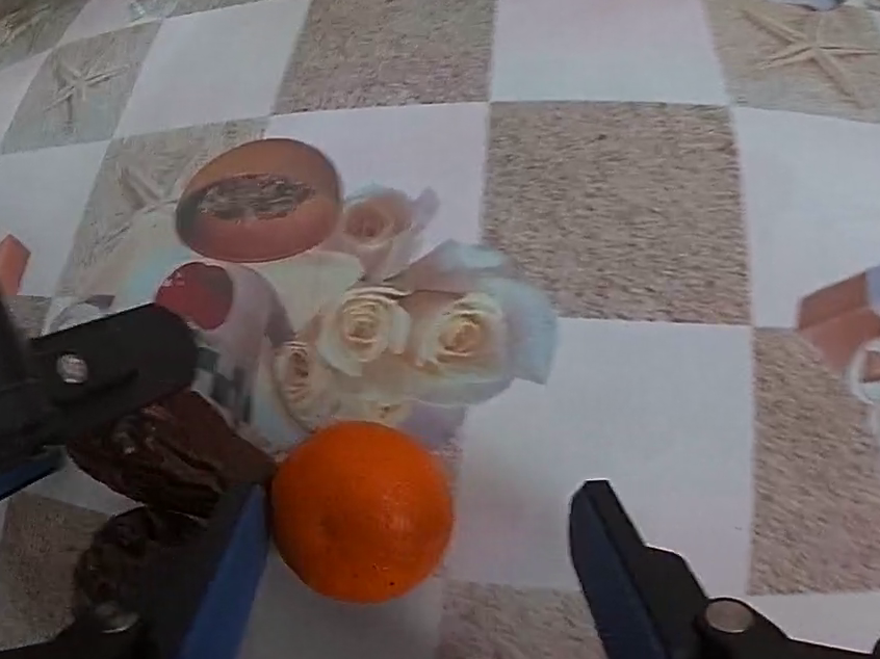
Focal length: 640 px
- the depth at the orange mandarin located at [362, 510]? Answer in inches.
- 4.2 in from the camera.
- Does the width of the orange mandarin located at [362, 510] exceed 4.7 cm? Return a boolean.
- false
